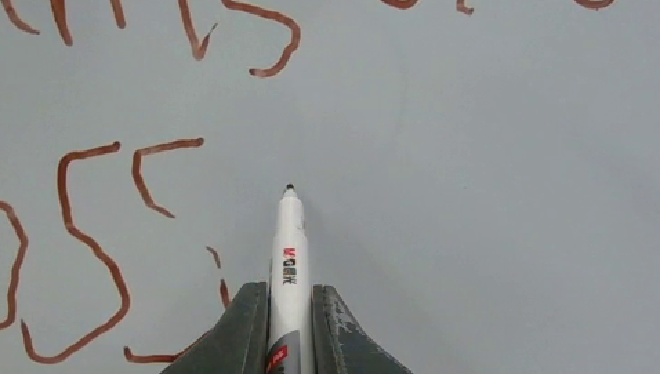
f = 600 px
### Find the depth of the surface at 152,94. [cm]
19.3 centimetres

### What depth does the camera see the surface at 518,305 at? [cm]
23.1 centimetres

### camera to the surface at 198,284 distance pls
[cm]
21.1 centimetres

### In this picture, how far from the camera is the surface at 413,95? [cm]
20.6 centimetres

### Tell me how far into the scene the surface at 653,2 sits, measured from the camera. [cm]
21.1 centimetres

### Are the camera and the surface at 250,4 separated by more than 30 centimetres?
no

